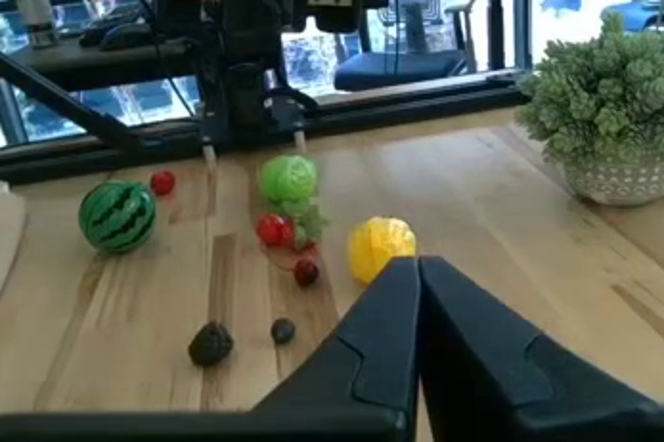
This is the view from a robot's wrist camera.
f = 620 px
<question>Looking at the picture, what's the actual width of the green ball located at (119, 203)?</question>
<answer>It's about 5.9 cm across.</answer>
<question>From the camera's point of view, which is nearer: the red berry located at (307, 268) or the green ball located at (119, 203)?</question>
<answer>The red berry is the nearer one.</answer>
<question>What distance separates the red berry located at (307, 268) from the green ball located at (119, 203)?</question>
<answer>About 18.0 cm apart.</answer>
